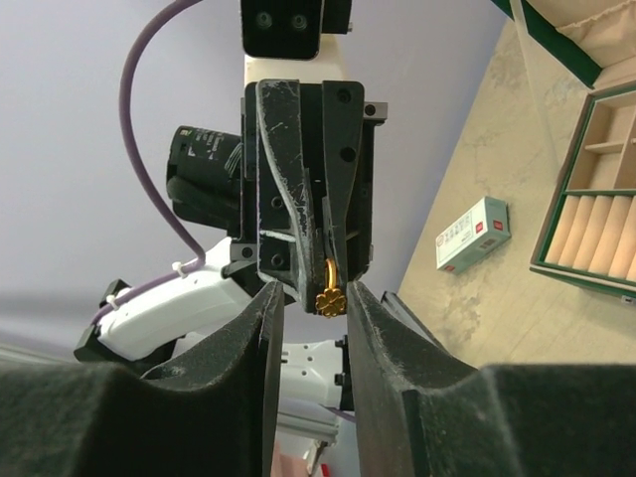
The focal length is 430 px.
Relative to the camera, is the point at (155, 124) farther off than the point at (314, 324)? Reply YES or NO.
NO
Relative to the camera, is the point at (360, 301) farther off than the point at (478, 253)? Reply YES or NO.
NO
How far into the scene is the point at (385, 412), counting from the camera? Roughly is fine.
63 mm
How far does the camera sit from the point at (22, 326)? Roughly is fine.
736 mm
